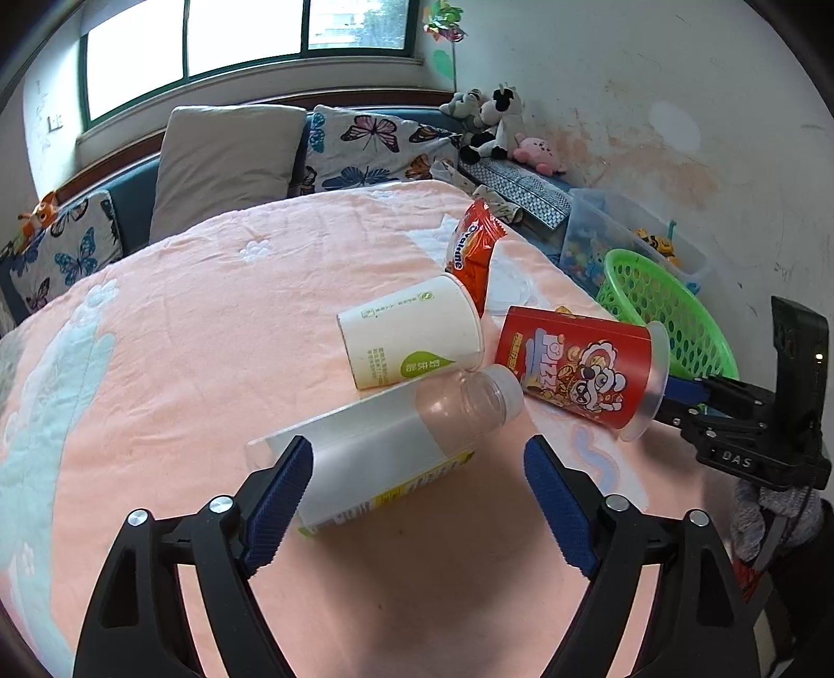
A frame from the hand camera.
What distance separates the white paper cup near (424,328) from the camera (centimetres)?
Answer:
19.4 centimetres
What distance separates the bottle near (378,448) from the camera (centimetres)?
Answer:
15.9 centimetres
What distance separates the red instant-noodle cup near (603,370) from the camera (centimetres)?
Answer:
17.4 centimetres
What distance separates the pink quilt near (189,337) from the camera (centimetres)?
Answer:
24.0 centimetres
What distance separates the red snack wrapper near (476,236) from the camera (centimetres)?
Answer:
19.3 centimetres
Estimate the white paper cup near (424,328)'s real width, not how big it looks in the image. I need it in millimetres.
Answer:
56 millimetres
